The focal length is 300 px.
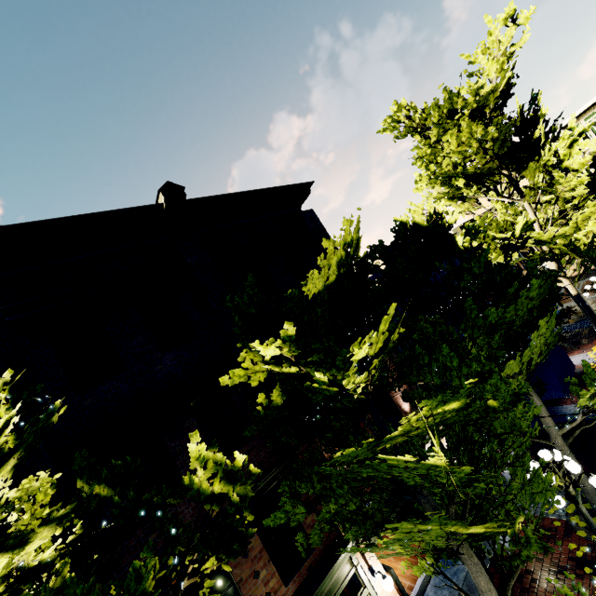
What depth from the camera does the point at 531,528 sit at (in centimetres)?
540

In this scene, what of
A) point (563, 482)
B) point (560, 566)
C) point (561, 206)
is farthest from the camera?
point (561, 206)

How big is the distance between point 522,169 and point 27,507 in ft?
73.3

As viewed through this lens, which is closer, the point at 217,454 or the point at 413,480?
the point at 217,454

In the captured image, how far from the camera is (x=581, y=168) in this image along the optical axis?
12.0 meters

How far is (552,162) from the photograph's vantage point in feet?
41.8

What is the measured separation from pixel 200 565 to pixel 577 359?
68.4 ft

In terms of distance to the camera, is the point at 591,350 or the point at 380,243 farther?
the point at 591,350

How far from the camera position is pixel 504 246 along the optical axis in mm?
8594

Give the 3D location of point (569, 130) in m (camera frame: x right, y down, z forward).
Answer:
(11.47, -7.06, 12.59)

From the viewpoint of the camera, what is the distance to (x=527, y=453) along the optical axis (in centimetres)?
471

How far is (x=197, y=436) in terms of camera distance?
3689 millimetres

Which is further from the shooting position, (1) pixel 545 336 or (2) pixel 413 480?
(1) pixel 545 336

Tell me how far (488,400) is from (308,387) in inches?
116

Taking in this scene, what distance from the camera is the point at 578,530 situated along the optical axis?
853 centimetres

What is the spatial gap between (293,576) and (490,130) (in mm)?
18027

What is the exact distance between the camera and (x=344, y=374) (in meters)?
4.73

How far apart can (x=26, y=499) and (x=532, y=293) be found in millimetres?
11212

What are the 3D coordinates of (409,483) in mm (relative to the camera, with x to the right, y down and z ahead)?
(1743, 2910, 4668)

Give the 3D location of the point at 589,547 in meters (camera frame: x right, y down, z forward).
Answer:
(7.88, 6.75, 8.07)

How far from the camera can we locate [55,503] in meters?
5.05

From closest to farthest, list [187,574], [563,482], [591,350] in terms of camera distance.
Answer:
[187,574] < [563,482] < [591,350]

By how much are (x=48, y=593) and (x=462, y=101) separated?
1883 cm
